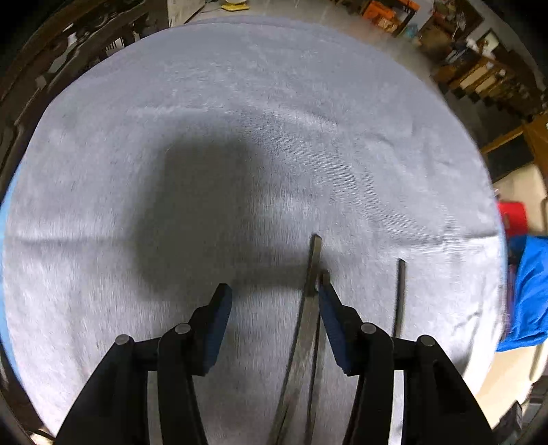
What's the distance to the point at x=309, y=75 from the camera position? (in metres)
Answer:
0.229 m.
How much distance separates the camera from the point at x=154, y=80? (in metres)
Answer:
0.182 m.
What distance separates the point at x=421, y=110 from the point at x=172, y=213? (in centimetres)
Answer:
46.0 cm.
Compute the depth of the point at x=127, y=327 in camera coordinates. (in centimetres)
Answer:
13.9 cm.
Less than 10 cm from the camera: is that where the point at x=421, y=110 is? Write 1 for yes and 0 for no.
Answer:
0
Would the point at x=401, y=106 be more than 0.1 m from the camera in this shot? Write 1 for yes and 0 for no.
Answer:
1
